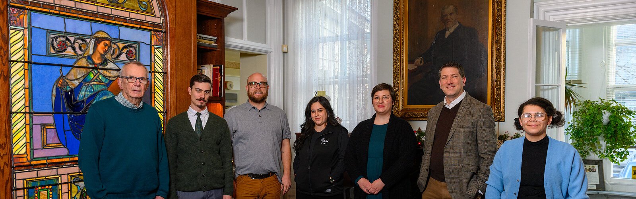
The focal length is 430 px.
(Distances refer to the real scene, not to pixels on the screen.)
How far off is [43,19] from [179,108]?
113 centimetres

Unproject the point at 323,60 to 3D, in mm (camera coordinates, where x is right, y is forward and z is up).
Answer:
(76, 5699, 510)

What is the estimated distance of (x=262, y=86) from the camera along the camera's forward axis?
3.26m

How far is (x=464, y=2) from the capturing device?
14.8 feet

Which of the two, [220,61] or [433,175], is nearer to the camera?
[433,175]

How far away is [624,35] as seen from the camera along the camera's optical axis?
20.7 ft

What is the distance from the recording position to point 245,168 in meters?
3.17

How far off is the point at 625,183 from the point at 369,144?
204 inches

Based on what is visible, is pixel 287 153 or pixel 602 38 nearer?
pixel 287 153

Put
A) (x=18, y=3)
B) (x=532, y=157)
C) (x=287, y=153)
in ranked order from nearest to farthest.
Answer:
(x=532, y=157), (x=18, y=3), (x=287, y=153)

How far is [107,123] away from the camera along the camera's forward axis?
241cm

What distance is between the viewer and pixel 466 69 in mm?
4508

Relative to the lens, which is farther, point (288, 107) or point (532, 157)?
point (288, 107)

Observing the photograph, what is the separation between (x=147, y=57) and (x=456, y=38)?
10.0 ft

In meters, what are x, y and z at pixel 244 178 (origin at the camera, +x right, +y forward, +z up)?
(-0.54, 3.17, -0.58)

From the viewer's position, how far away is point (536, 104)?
229 centimetres

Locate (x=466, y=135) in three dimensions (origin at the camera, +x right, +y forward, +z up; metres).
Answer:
(0.93, 2.71, -0.23)

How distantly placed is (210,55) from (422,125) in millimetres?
2424

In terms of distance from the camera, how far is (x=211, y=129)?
113 inches

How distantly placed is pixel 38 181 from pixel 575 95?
663 centimetres

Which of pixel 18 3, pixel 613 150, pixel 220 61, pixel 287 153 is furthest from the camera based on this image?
pixel 613 150

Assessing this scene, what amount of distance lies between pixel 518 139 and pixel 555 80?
2.31 metres

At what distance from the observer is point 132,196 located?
2.48 metres
